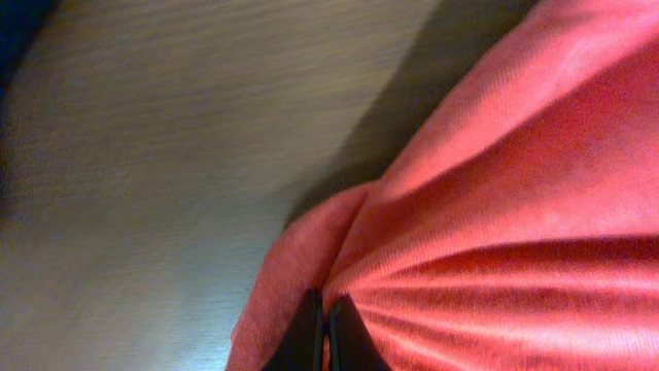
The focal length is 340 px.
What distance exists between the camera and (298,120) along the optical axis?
0.11 meters

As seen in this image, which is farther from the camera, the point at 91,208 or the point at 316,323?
the point at 91,208

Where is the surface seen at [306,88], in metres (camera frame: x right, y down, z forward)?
(-0.007, -0.031, 0.106)

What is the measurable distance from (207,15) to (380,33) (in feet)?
0.18

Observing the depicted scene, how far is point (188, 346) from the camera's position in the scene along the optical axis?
0.416 feet

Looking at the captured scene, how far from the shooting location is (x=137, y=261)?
0.12 meters

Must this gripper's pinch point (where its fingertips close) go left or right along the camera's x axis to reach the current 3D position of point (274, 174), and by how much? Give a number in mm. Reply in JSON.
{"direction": "left", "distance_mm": 18}

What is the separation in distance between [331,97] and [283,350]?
73 millimetres

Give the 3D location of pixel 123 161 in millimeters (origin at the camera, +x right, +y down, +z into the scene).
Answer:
(-73, -9, 117)

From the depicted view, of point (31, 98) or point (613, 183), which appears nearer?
point (613, 183)

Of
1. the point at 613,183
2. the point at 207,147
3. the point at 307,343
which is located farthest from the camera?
the point at 207,147

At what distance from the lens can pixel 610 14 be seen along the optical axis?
82 millimetres

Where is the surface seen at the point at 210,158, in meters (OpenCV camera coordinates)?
(-0.040, -0.009, 0.113)

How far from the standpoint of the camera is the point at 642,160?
0.09m

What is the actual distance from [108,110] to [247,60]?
53mm

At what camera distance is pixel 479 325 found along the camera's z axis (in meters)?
0.10

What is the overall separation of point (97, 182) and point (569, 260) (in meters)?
0.16

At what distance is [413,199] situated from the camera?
0.10 metres

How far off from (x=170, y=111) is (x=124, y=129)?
1.9cm

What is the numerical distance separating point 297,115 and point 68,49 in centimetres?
8.2

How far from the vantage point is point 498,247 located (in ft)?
0.32

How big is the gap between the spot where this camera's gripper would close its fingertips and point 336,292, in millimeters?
4

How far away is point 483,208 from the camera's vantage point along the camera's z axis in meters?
0.09

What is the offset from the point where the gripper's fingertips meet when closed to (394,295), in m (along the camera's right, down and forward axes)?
(0.020, -0.001, 0.005)

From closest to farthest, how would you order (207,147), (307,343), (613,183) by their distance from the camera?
(307,343) → (613,183) → (207,147)

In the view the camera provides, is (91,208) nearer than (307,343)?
No

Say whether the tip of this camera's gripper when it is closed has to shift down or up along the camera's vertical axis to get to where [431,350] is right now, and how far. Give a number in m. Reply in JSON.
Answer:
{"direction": "down", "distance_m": 0.017}
